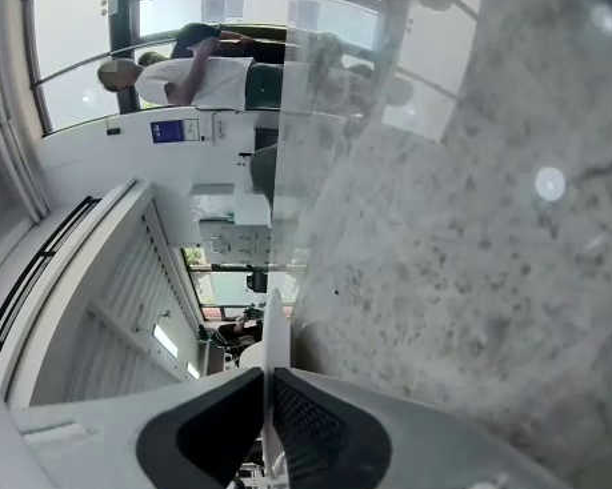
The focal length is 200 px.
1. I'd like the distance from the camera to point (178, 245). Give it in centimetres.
It's roughly 339.2 centimetres from the lens.
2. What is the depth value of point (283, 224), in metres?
It's about 0.289 metres away.
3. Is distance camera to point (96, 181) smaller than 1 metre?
nope
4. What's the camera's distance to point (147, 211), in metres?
Roughly 2.726 metres.
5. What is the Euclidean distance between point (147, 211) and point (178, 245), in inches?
Somewhere around 35.9 inches.
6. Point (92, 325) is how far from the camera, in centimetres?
Around 138.7 centimetres.
